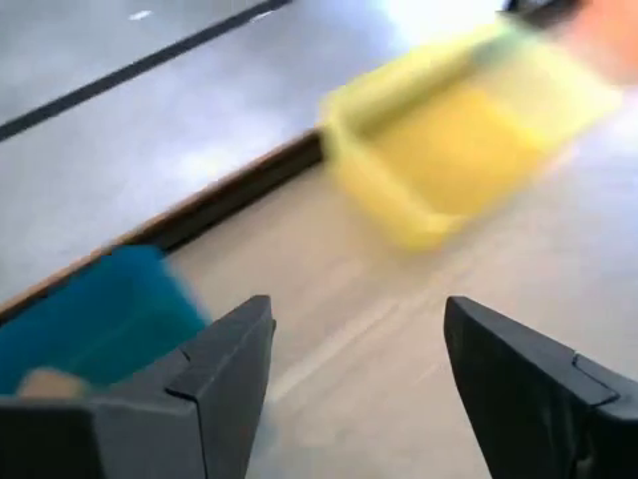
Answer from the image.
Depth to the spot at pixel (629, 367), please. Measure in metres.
0.285

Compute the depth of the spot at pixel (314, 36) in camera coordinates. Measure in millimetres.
1550

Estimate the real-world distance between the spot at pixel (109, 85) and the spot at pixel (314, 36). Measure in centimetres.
73.3

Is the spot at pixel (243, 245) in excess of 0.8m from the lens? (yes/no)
No.

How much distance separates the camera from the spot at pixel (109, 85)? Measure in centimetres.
144.0

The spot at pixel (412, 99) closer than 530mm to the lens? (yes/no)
Yes.

